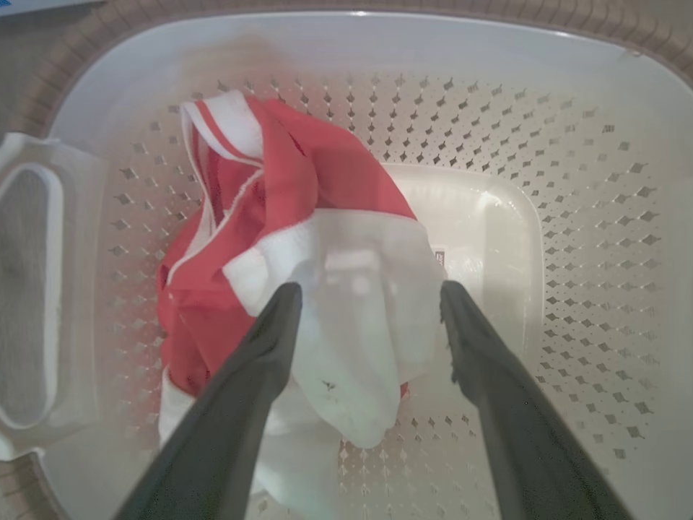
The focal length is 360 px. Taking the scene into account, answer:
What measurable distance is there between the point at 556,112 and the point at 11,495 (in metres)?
0.279

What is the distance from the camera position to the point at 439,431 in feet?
0.855

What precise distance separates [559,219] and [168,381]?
25.5 cm

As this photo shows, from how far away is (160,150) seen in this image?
0.612 feet

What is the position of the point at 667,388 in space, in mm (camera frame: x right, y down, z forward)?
(152, 61, 152)

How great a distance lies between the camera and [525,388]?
66 mm

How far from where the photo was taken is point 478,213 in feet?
0.916

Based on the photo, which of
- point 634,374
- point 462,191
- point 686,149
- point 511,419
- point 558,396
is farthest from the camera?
point 462,191

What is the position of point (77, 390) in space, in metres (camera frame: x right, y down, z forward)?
(-0.123, 0.060, 0.173)

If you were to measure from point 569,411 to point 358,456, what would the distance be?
0.457ft

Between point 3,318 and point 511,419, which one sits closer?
point 511,419

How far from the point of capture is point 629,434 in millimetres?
166

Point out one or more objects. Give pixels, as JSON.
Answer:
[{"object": "clothes", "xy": [268, 187]}]

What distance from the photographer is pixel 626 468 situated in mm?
162

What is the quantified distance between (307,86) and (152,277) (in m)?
0.141

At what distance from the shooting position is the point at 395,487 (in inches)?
8.37

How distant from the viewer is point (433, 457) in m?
0.236

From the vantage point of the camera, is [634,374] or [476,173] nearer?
[634,374]
